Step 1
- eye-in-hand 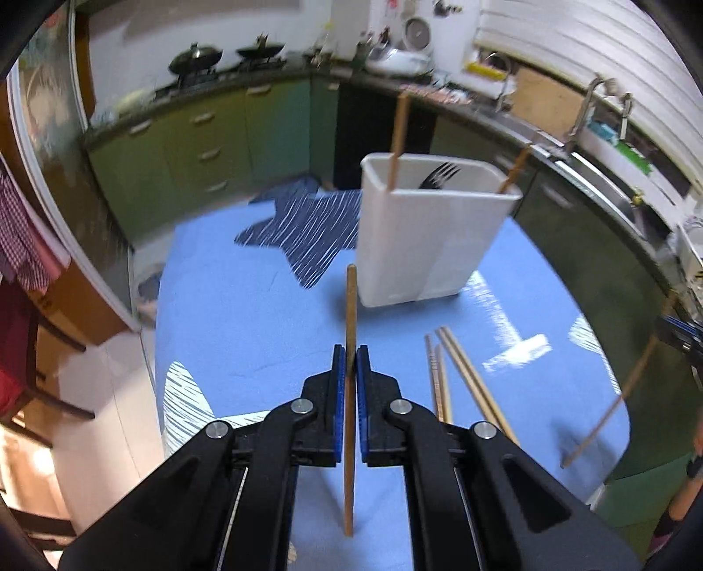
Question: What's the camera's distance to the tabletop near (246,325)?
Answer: That's 284 mm.

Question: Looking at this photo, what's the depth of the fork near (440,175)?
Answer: Somewhere near 239 mm.

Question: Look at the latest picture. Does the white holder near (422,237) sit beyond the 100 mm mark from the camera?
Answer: yes

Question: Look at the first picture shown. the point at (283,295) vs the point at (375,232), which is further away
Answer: The point at (283,295) is deeper.

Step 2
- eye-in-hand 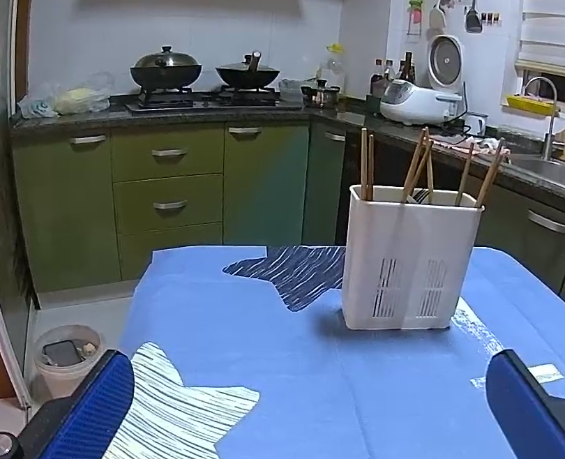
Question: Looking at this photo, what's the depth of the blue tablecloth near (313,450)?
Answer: I'd say 318 mm.

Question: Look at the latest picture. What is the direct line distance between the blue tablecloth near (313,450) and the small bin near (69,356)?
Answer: I'd say 1149 mm.

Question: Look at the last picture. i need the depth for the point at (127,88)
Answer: Its depth is about 1973 mm.

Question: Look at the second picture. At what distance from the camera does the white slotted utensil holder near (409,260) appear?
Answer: The depth is 449 mm.

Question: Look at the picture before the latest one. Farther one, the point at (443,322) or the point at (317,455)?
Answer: The point at (443,322), it's more distant.

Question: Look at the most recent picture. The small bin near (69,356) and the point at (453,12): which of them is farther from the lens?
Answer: The point at (453,12) is further.

